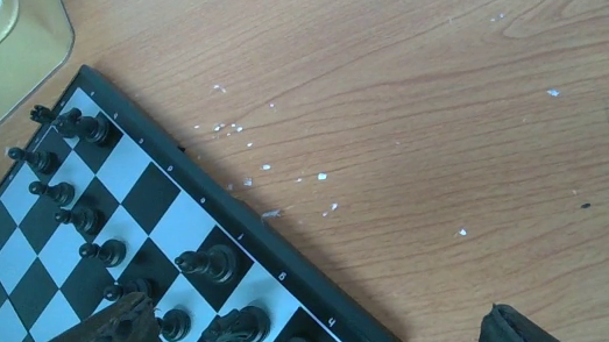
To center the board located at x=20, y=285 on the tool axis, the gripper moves 7.4 inches left and 4.9 inches down.
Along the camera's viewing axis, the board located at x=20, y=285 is 11.1 inches out.
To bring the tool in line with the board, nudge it left.
